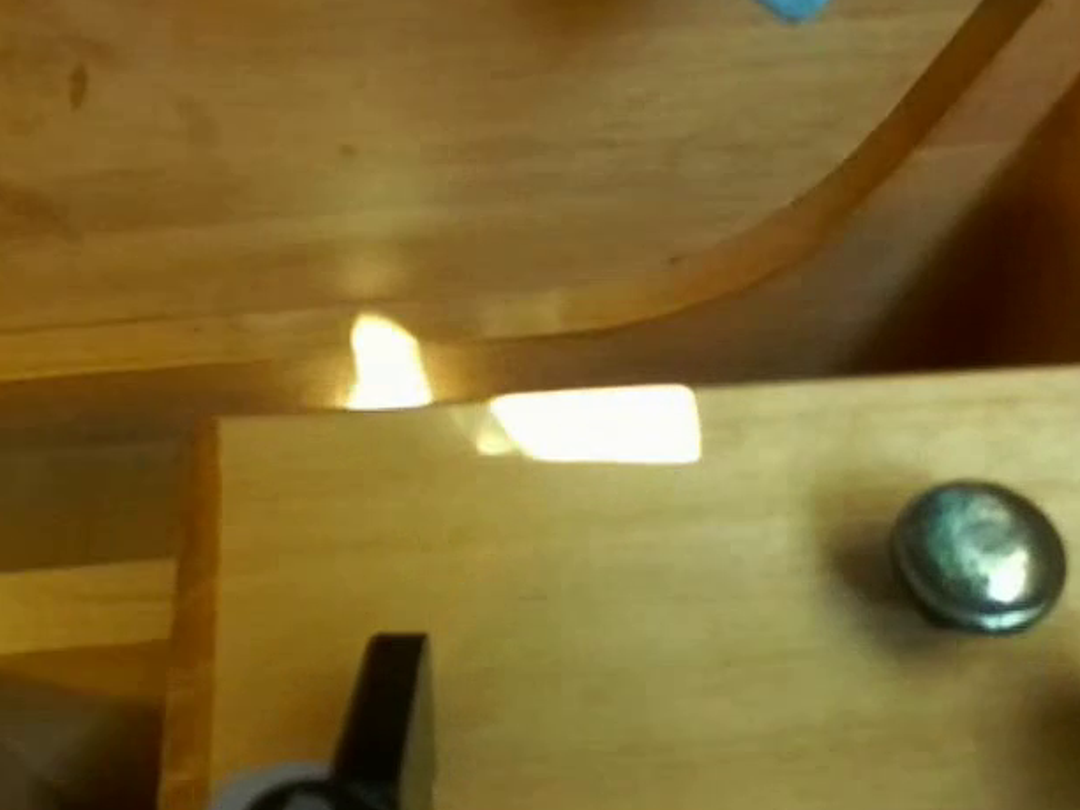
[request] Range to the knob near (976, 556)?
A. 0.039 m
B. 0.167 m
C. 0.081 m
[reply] B
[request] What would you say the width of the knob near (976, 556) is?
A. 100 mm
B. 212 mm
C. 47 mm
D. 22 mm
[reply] D
